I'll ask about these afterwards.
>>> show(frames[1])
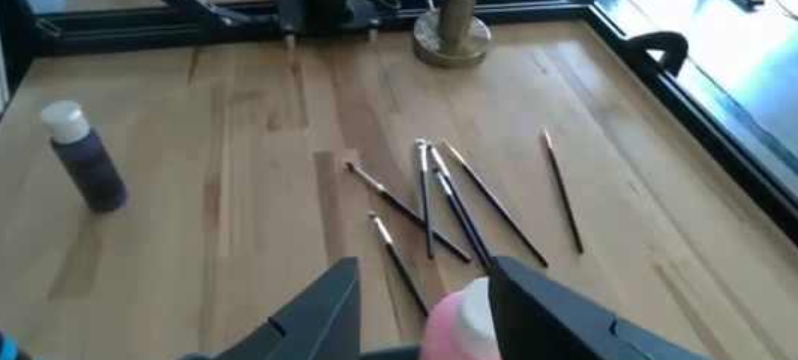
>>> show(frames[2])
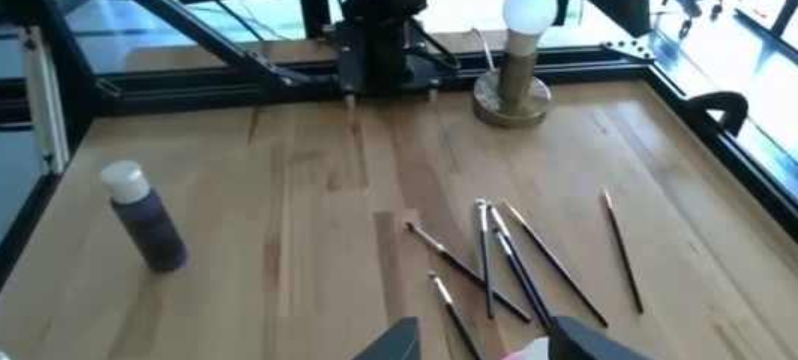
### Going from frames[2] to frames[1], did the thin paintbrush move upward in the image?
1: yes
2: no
1

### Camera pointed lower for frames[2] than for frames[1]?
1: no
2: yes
1

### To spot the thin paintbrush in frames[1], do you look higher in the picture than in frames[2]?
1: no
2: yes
2

